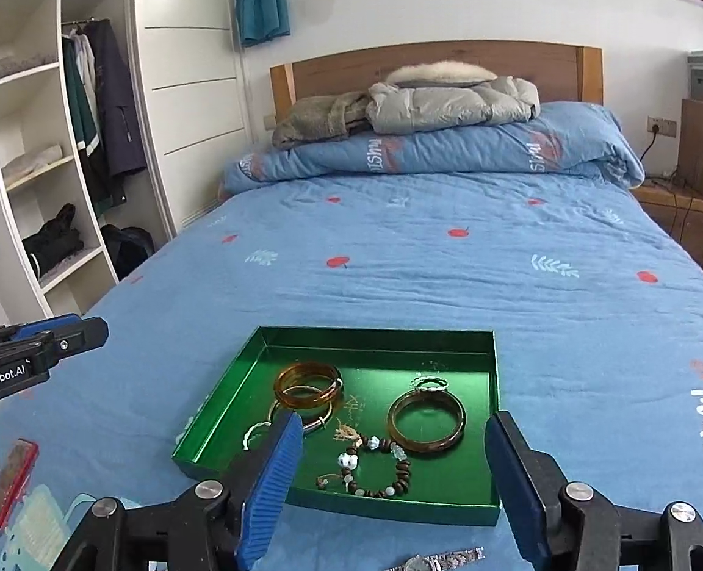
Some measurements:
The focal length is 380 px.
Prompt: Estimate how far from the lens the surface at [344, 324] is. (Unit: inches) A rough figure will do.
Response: 20 inches

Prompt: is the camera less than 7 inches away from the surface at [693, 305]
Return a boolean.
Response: false

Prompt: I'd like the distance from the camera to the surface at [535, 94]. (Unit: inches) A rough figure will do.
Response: 45 inches

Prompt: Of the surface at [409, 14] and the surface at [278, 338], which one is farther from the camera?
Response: the surface at [409, 14]

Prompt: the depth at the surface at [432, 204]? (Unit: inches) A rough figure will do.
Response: 36 inches

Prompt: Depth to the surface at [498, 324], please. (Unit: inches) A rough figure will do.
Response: 18 inches

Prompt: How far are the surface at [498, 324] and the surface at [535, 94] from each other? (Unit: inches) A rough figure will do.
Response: 44 inches

